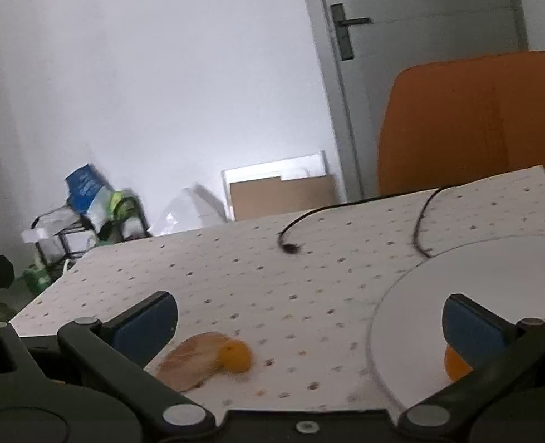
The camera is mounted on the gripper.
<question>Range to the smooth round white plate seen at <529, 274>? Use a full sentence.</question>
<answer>The smooth round white plate seen at <529, 274> lies at roughly 28.1 centimetres from the camera.</answer>
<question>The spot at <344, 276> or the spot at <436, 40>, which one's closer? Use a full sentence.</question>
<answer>Of the spot at <436, 40> and the spot at <344, 276>, the shallower in depth is the spot at <344, 276>.</answer>
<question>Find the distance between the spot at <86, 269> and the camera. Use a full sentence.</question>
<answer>Along the camera's viewing axis, the spot at <86, 269> is 59.0 centimetres out.</answer>
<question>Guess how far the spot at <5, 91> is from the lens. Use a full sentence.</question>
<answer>The range from the camera to the spot at <5, 91> is 197.7 centimetres.</answer>
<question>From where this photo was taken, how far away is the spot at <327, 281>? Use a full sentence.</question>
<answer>The range from the camera to the spot at <327, 281> is 40.1 centimetres.</answer>
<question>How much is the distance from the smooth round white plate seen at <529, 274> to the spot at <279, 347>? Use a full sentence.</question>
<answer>A straight line from the smooth round white plate seen at <529, 274> to the spot at <279, 347> would be 20.8 centimetres long.</answer>
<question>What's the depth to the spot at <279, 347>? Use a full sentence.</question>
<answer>The depth of the spot at <279, 347> is 32.4 centimetres.</answer>
